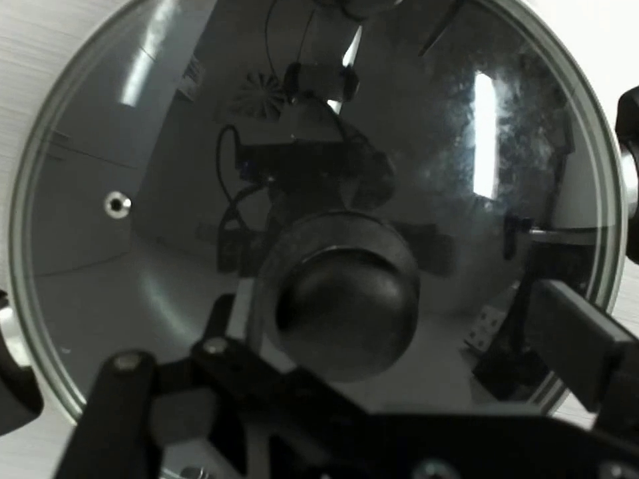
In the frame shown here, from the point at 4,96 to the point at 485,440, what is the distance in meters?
0.31

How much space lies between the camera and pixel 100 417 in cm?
8.9

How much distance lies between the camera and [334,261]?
5.78 inches

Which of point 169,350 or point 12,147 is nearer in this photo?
point 169,350

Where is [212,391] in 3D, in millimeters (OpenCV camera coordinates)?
(-24, 34, 107)

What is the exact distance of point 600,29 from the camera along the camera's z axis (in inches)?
12.39

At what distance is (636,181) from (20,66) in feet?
1.06

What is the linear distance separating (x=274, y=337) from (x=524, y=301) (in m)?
0.10

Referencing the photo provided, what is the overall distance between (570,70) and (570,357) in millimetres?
107

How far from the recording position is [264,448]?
0.09m

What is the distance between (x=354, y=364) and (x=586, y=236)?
0.354 ft

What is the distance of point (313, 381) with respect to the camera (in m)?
0.10

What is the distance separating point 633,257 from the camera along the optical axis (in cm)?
22.4

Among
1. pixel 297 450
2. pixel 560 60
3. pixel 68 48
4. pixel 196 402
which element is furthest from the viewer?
pixel 68 48

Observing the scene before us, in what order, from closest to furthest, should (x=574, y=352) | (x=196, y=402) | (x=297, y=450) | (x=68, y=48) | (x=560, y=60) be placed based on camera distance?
1. (x=297, y=450)
2. (x=196, y=402)
3. (x=574, y=352)
4. (x=560, y=60)
5. (x=68, y=48)

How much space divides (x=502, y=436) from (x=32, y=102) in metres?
0.30

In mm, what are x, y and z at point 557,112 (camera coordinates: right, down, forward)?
(88, -47, 184)

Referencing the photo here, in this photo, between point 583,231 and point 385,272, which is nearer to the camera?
point 385,272

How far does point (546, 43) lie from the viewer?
0.592 ft

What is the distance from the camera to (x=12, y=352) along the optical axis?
0.20 meters

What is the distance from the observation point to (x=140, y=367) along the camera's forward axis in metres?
0.10

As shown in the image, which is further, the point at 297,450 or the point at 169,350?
the point at 169,350

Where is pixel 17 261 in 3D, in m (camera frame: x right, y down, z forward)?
(-0.114, 0.008, 0.180)
